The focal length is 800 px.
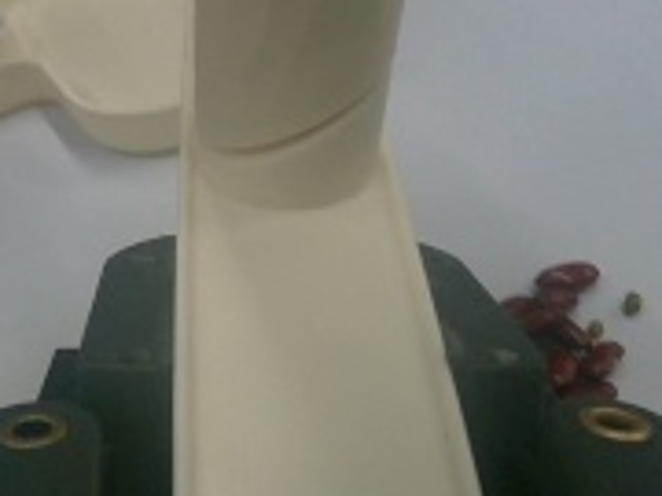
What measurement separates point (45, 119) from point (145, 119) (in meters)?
0.061

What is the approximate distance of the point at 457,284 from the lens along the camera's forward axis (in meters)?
0.099

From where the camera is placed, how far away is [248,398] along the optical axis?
0.077 metres

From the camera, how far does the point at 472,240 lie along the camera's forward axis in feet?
0.757

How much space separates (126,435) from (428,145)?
0.202m

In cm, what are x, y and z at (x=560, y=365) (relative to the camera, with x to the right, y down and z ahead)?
(5.2, 2.7, 19.1)

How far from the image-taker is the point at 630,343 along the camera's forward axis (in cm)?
20.1

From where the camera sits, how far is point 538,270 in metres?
0.221

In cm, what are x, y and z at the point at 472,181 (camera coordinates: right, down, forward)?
(4.1, -1.9, 25.1)

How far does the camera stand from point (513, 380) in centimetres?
8.3

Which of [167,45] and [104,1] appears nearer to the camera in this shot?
[167,45]

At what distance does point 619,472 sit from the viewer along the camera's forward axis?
0.227 feet

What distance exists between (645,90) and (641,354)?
0.382ft

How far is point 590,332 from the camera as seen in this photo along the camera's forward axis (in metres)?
0.201

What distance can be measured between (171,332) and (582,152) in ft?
0.657

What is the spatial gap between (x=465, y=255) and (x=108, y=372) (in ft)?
0.527

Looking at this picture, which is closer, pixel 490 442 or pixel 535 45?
pixel 490 442

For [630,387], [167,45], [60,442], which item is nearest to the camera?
[60,442]

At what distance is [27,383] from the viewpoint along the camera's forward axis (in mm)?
200

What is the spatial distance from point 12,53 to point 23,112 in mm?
29

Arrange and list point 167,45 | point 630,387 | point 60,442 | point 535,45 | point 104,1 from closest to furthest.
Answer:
point 60,442 → point 630,387 → point 535,45 → point 167,45 → point 104,1

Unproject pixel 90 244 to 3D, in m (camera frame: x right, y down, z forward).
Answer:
(-0.075, -0.001, 0.241)

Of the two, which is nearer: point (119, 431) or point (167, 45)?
point (119, 431)
